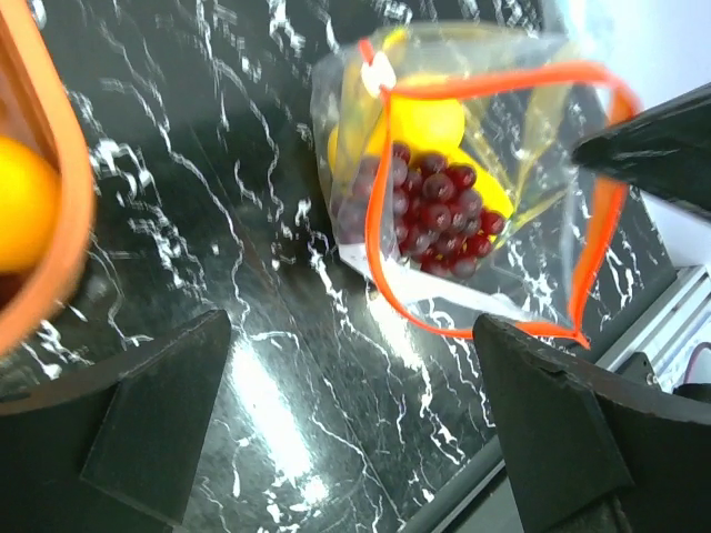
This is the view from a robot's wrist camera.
To push the yellow lemon seen at [28, 178] toward the gripper, which side of it should your hand go on, left or right, as seen from the camera? -> Left
After mirroring the image left-to-right, on which side of the gripper, right or left, would the yellow lemon seen at [28, 178] sit? -> Right
